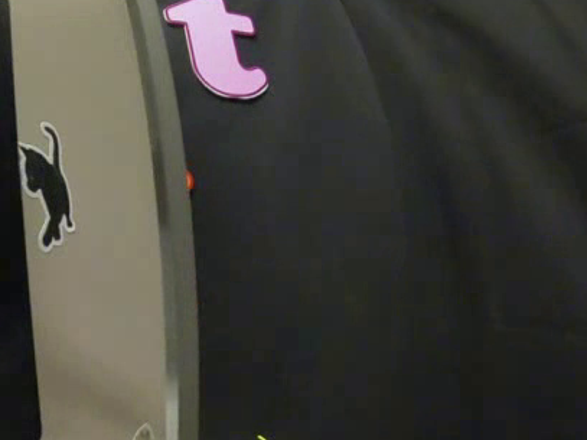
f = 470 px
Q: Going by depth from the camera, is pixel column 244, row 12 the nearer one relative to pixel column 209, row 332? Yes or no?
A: No
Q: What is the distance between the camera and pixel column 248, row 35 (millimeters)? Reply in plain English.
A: About 955 mm.
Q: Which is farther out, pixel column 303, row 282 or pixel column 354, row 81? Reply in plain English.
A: Pixel column 354, row 81, I'd say.
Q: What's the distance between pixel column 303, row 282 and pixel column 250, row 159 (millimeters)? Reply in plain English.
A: Around 273 mm.
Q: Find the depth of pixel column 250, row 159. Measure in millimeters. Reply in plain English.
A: About 876 mm.
